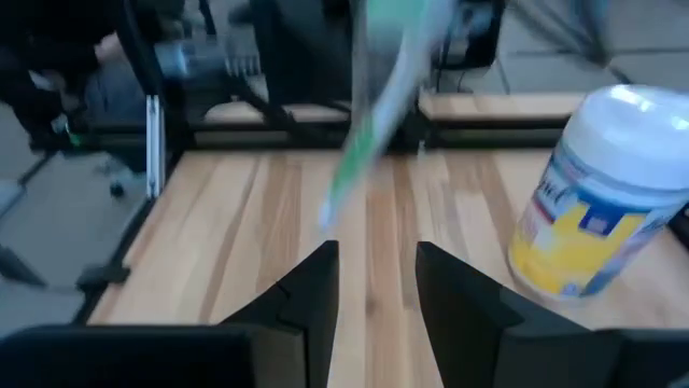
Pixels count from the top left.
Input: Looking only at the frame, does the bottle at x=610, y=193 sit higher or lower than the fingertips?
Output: In the frame, the bottle at x=610, y=193 appears higher than the fingertips.
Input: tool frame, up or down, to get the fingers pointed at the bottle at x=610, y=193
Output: It's down in the gripper's frame.
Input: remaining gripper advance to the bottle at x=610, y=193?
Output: The bottle at x=610, y=193 is 17.0 cm ahead.
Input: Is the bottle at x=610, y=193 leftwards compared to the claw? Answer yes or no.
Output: no
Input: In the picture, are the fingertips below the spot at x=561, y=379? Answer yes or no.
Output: No.
